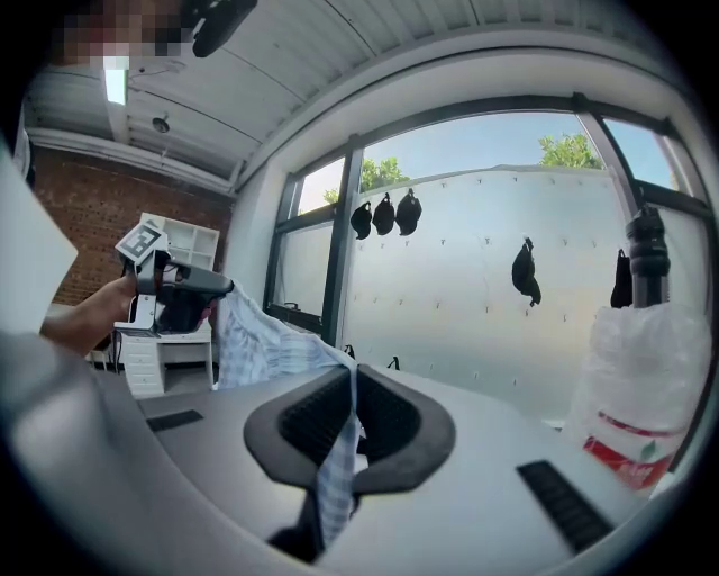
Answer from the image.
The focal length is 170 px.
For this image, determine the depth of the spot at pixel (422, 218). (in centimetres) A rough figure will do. 85
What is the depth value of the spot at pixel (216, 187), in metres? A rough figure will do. 1.69
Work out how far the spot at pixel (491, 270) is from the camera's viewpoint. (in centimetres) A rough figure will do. 64
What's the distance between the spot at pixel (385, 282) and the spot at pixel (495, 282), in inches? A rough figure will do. 22
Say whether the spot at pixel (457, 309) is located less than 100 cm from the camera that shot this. Yes
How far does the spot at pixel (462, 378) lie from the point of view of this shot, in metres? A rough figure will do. 0.65
